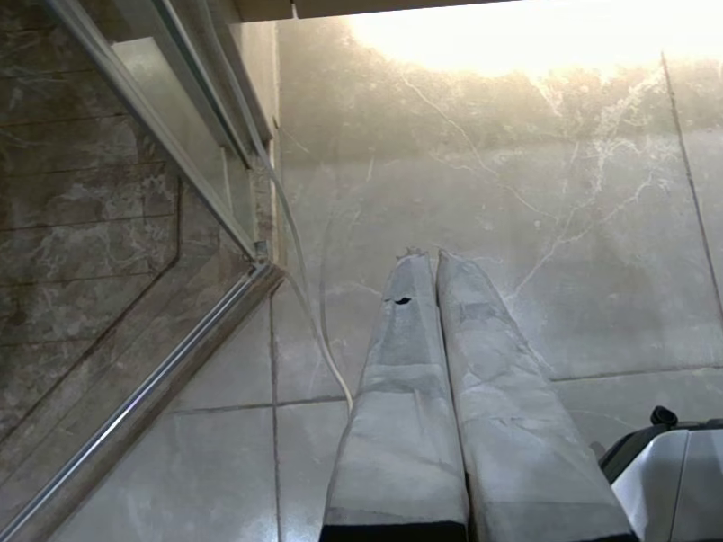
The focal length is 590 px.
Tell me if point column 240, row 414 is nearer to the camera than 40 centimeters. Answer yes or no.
no
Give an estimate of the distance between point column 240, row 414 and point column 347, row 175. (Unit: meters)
around 0.353 meters
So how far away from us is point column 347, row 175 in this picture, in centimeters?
around 82.0 centimeters
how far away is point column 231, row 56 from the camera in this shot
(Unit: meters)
around 0.621 meters
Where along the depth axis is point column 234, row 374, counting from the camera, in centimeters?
around 73.5 centimeters
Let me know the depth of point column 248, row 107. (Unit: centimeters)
around 70.7 centimeters
